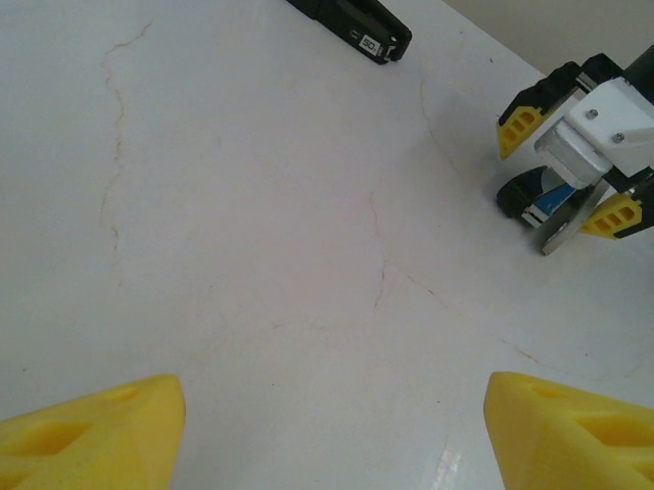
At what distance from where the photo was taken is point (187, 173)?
9.65 inches

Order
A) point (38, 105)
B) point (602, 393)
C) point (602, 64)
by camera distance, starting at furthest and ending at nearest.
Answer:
point (602, 64)
point (602, 393)
point (38, 105)

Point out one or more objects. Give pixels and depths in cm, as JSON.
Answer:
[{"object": "stapler", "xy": [547, 204], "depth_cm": 31.0}]

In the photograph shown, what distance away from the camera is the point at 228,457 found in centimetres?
17.1

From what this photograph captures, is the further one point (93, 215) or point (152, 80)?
point (152, 80)

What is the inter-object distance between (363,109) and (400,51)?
9.8 centimetres

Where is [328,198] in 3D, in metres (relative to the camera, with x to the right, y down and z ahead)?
(0.001, -0.031, 0.274)

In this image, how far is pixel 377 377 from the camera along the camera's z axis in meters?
0.215

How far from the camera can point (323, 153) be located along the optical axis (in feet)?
0.975

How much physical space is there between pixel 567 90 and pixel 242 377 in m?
0.299

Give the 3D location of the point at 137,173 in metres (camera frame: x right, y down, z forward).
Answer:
(-0.111, -0.042, 0.233)

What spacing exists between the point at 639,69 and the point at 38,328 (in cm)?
37.1

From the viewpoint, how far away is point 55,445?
72 mm

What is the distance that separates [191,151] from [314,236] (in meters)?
0.095

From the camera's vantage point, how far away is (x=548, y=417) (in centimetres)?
6.9

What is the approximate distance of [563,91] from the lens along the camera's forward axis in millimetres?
294

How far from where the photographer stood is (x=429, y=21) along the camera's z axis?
50.0cm
